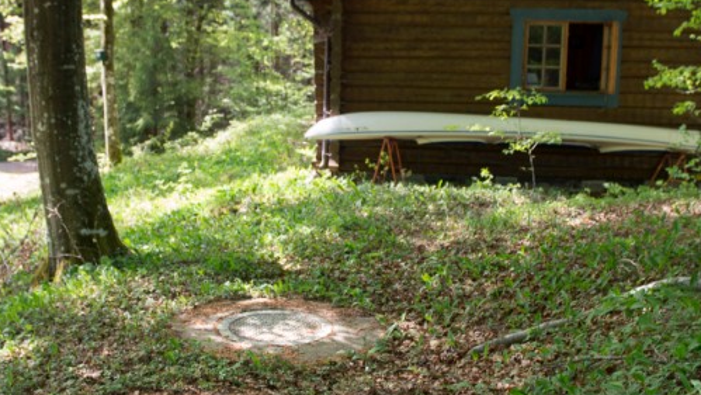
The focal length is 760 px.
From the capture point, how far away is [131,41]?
24081 millimetres

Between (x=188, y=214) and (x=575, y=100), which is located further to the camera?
(x=575, y=100)

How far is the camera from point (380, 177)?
13343 mm

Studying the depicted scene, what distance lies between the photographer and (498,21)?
13.7m

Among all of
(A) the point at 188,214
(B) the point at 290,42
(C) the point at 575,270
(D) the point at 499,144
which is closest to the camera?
(C) the point at 575,270

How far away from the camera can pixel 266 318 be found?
678 centimetres

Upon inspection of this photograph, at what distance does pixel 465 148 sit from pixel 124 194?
6347mm

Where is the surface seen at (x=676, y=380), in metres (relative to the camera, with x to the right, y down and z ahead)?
(1.79, 1.01, 4.26)

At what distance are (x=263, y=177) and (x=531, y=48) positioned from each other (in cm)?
537

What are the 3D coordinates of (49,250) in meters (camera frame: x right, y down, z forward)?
(-3.17, 0.56, 7.91)

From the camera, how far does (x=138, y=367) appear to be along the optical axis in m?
5.67

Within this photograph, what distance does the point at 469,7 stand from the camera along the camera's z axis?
45.0 ft

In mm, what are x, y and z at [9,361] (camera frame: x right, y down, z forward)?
(-2629, 1266, 5752)

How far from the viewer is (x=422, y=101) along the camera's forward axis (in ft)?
45.8

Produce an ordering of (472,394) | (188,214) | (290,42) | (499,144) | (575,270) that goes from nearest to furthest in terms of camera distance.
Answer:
(472,394), (575,270), (188,214), (499,144), (290,42)

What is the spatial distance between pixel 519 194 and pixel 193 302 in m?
5.54

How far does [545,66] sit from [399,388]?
9869 millimetres

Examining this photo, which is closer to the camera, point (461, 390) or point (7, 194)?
point (461, 390)

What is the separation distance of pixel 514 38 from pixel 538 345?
9137 millimetres

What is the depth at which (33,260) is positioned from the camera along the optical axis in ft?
29.1

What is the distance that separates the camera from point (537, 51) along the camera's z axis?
13988 millimetres

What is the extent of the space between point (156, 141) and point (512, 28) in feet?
44.0

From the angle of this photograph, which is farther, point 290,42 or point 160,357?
point 290,42
